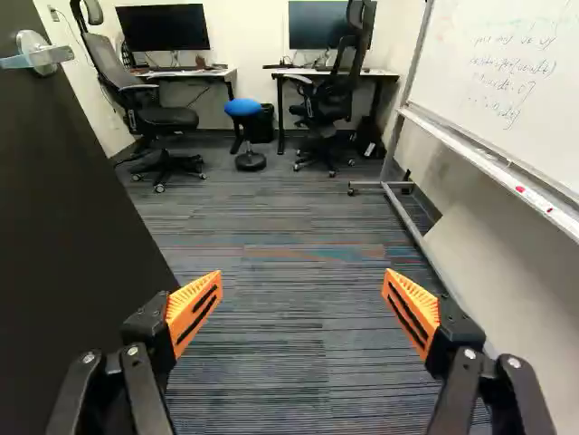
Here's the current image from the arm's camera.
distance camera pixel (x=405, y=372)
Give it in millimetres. Approximately 868 millimetres
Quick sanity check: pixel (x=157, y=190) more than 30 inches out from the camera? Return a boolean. True
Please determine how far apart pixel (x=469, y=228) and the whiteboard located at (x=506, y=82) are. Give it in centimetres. Approximately 63.4 centimetres
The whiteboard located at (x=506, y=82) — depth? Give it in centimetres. Approximately 72.6 centimetres
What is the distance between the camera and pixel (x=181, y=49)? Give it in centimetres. Approximately 217.2 centimetres
